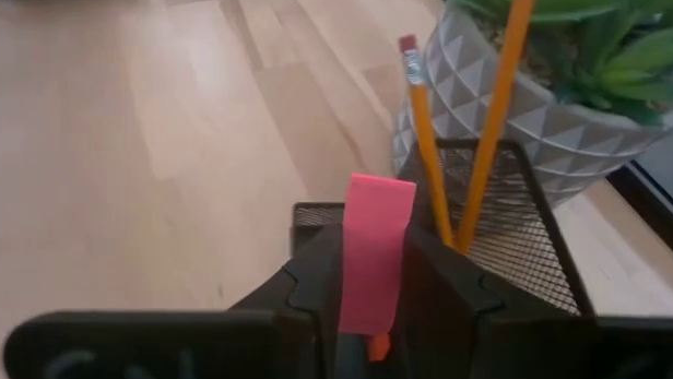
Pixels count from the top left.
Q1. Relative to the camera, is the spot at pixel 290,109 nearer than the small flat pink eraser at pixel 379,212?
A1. no

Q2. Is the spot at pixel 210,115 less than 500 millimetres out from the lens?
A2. yes

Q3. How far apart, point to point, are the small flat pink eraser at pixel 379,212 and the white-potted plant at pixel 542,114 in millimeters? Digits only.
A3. 97

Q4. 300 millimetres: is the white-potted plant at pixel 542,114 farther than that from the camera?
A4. no

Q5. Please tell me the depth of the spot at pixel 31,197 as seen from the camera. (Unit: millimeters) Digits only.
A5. 217

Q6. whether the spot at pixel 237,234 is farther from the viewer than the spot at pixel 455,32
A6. yes

